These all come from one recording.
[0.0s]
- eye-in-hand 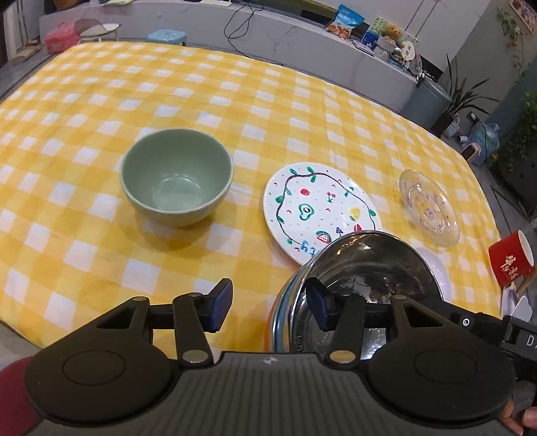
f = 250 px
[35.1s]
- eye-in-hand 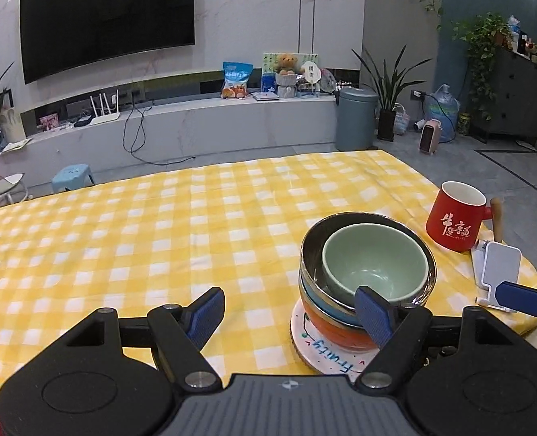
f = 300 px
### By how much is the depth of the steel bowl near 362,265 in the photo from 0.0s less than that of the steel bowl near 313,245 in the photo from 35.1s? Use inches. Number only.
3.7

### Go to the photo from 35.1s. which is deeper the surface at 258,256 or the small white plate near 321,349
surface at 258,256

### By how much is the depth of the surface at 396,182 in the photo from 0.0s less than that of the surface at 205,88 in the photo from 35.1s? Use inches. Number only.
58.0

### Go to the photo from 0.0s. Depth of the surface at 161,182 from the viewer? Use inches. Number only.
8.9

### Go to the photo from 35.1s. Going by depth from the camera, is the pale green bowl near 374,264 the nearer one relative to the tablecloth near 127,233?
yes

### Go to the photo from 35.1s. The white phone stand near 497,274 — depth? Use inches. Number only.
12.5

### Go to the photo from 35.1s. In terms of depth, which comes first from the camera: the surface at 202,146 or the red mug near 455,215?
red mug near 455,215

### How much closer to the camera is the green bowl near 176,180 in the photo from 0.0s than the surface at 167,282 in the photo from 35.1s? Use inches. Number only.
5.8

